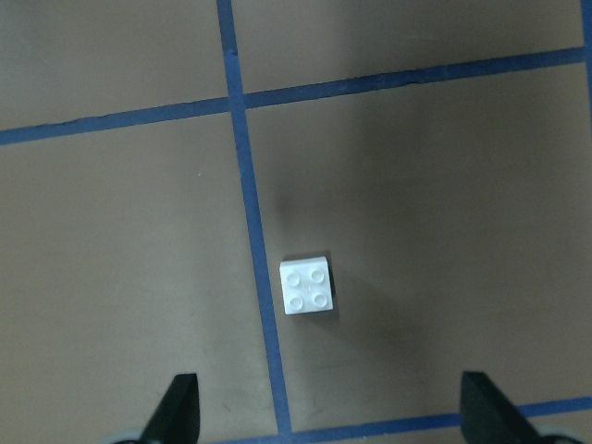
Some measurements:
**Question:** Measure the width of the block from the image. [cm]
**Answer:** approx. 3.2 cm

